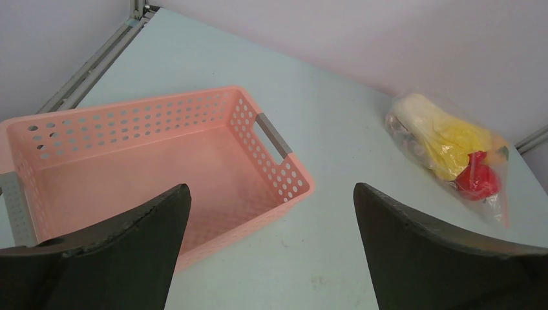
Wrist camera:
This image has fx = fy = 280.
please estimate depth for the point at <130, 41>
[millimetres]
540 millimetres.
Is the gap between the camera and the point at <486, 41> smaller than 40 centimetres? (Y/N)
N.
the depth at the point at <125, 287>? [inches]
3.3 inches.
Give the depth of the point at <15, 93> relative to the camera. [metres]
0.364 metres.
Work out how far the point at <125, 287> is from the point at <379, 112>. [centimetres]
69.6 centimetres.
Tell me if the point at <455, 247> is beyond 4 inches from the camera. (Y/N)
N.
